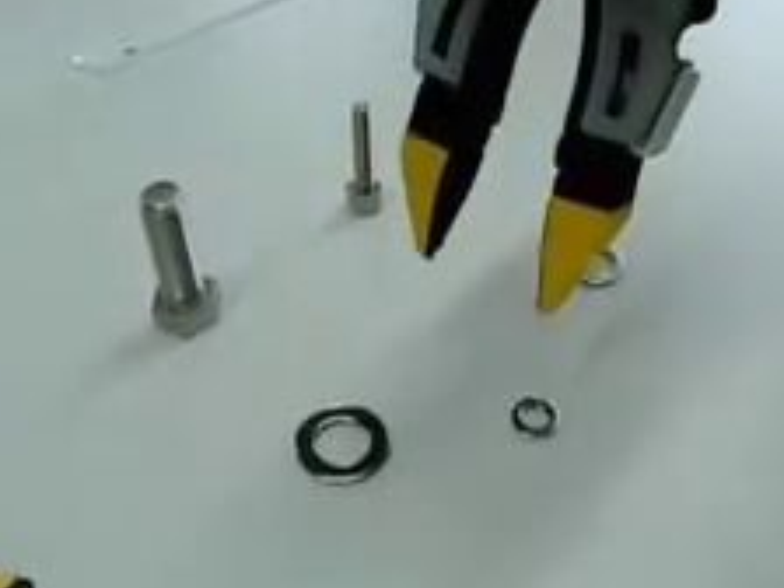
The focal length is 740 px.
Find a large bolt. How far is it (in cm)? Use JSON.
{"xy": [190, 302], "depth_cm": 31.1}
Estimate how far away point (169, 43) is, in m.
0.585
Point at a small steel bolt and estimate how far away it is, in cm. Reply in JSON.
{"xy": [358, 113], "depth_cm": 35.4}
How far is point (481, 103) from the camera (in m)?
0.249
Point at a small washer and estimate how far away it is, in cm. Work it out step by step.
Location: (337, 418)
Endpoints: (295, 444), (390, 444)
Span in the image = 390 - 295 = 95 px
True span ≈ 3.5 cm
Distance = focal length · true span / span in the image = 740 · 3.5 / 95 = 27.3 cm
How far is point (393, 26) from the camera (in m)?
0.610
